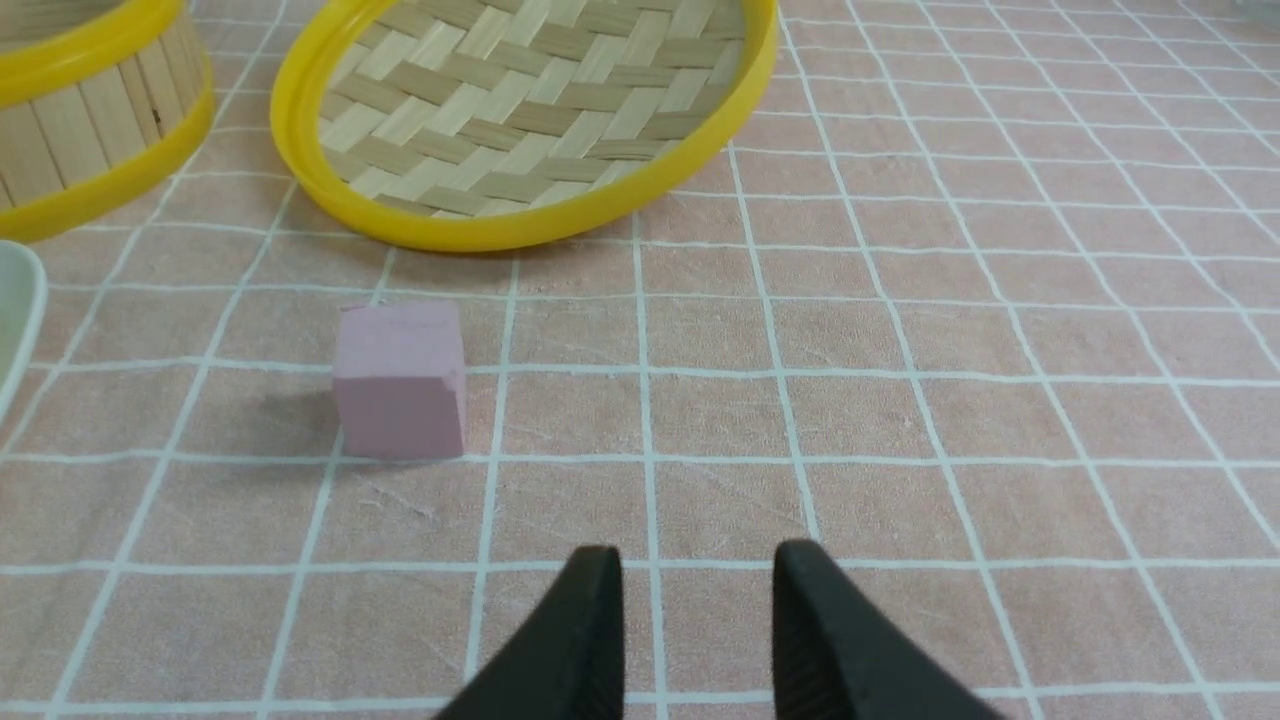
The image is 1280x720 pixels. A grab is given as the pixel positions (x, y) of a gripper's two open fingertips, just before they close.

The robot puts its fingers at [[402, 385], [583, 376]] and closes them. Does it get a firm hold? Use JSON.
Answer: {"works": false, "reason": "finger_hits_object"}

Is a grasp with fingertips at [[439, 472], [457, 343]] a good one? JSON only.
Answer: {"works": true}

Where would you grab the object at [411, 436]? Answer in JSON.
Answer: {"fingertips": [[315, 402], [503, 403]]}

